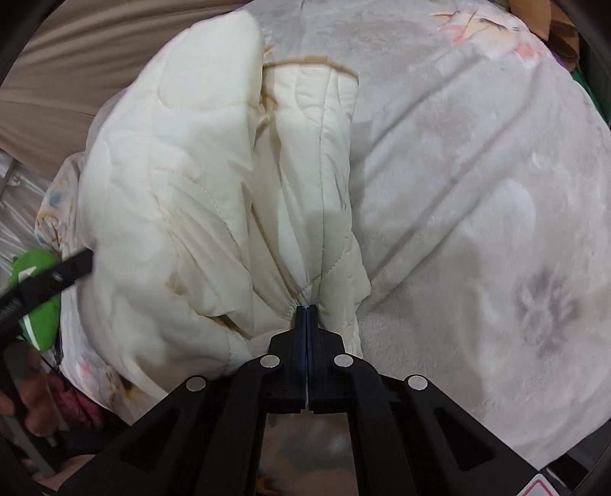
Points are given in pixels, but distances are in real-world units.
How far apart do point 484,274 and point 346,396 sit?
11.0cm

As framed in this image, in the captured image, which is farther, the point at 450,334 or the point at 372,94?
the point at 372,94

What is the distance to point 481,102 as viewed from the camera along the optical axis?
128 mm

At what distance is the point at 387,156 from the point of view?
0.152 metres

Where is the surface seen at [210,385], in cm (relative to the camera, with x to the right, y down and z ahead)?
(-3.2, 4.4, 6.6)

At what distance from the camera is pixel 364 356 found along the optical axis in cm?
13.0

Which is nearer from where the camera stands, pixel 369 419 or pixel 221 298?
pixel 369 419

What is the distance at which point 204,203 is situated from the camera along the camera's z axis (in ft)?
0.299

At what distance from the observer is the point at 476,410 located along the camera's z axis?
90 mm

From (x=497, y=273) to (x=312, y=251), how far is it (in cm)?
11.4

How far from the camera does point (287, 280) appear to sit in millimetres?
116

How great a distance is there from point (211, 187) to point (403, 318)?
12.4 centimetres

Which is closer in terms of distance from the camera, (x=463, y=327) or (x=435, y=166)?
(x=463, y=327)

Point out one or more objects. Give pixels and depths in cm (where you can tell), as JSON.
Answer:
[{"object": "jacket", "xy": [183, 198]}, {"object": "blanket", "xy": [477, 191], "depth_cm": 12.2}]

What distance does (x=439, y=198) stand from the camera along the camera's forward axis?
13.3 centimetres

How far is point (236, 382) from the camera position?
0.065 metres

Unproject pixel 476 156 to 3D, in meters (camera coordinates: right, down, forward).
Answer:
(0.121, -0.071, 0.125)

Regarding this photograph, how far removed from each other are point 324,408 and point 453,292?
100 mm
